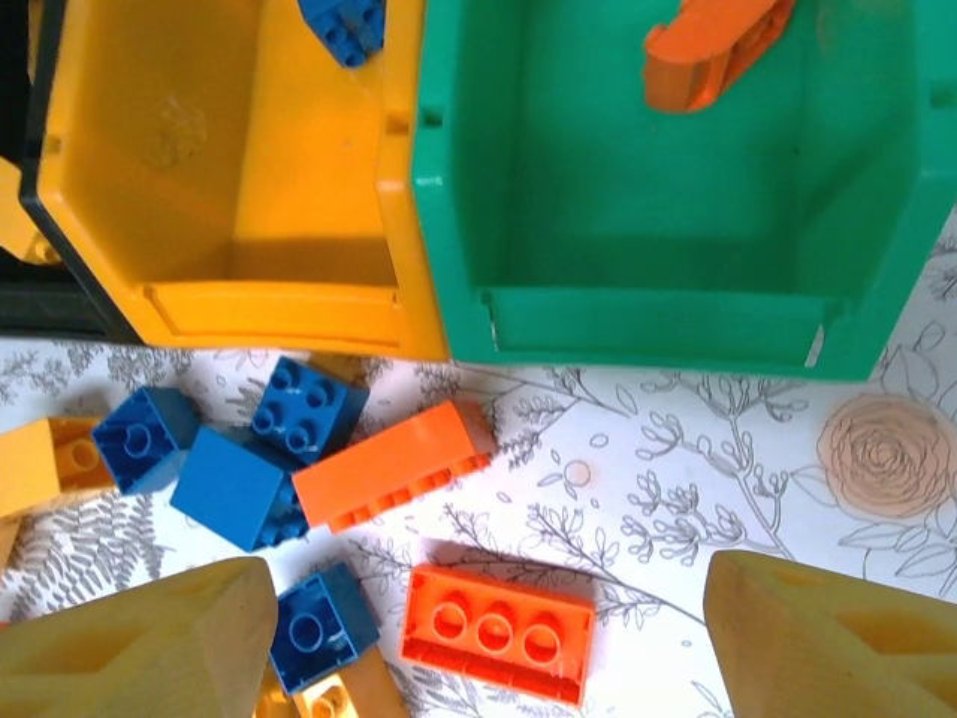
Estimate the actual length of the red-orange brick @ (501,614). I need it in cm.
The object referred to as the red-orange brick @ (501,614) is roughly 6.5 cm long.
Exceeds 1 cm in width: the red-orange brick @ (501,614)? Reply YES or NO.
YES.
what's the real distance the longer orange brick @ (392,462) to the red-orange brick @ (501,614)
I need it in cm.
In the real scene, the longer orange brick @ (392,462) and the red-orange brick @ (501,614) are separated by 6.2 cm, point to point.
